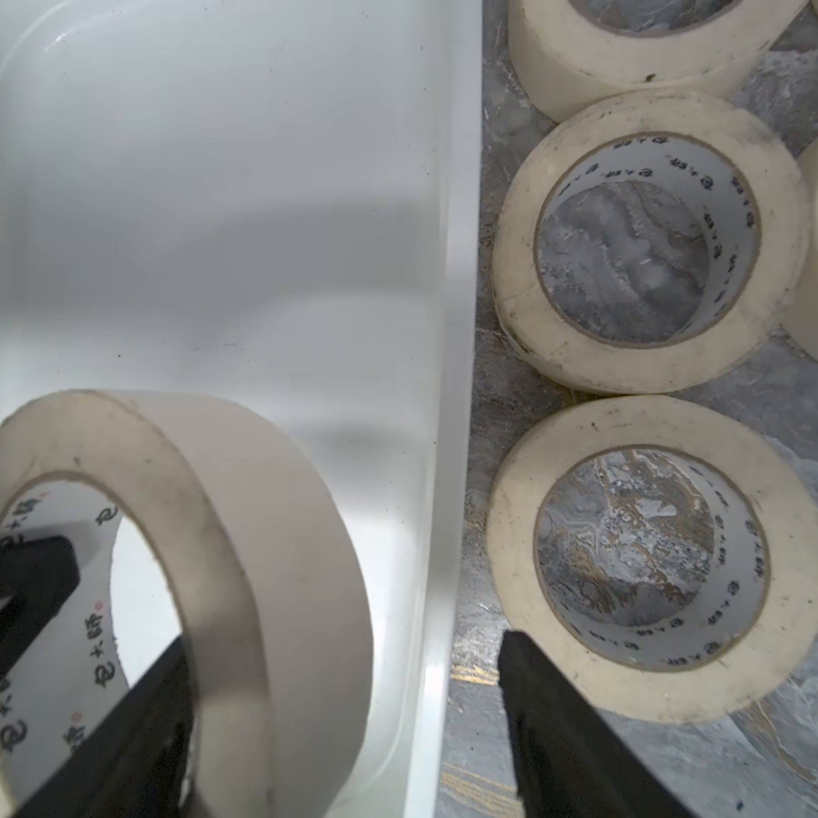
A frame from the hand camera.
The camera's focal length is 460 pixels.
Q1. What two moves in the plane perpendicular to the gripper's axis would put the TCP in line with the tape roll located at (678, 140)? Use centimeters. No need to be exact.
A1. It's 13 cm to the right and 9 cm up.

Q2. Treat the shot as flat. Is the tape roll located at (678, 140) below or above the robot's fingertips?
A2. The tape roll located at (678, 140) appears above the robot's fingertips in the shot.

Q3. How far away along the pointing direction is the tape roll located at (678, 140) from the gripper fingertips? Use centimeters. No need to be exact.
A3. Approximately 15 cm.

